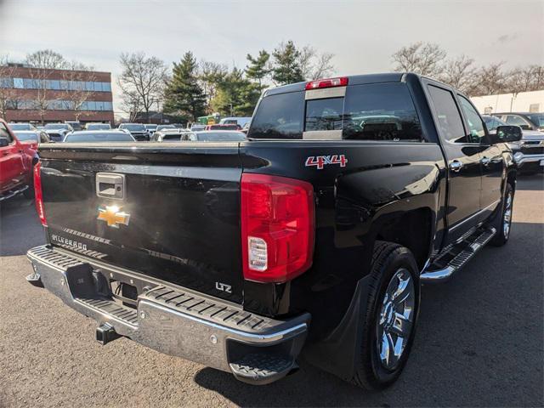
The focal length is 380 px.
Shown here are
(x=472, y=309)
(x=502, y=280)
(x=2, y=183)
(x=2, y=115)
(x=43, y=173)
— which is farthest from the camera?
(x=2, y=115)

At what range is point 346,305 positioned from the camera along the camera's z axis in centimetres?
204

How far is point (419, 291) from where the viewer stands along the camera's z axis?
2789mm

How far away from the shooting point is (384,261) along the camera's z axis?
231cm

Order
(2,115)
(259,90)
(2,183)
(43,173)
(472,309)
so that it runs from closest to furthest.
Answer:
(43,173)
(472,309)
(2,183)
(2,115)
(259,90)

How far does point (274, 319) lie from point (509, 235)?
19.0ft

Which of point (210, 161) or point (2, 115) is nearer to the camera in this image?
point (210, 161)

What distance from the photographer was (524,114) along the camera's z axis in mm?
14266

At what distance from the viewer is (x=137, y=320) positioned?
2.15m

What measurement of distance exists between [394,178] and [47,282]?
2.52 m

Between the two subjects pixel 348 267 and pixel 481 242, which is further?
pixel 481 242

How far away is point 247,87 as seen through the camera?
60719mm

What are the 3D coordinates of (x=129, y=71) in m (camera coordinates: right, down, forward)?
(-26.67, -24.76, 71.19)

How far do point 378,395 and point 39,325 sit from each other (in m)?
2.88

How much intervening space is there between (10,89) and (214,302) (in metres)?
59.4

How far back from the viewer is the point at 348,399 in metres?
2.40

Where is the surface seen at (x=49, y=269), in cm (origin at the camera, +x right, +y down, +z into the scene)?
(-154, 46, 264)

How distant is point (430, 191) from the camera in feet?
9.36

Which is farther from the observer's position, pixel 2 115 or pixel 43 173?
pixel 2 115

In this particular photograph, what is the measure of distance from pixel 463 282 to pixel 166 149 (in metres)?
3.66

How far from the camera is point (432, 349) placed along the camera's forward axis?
293 centimetres

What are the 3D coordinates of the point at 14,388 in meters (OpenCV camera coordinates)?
(-1.71, 1.22, 2.52)

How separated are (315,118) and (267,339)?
2.57m
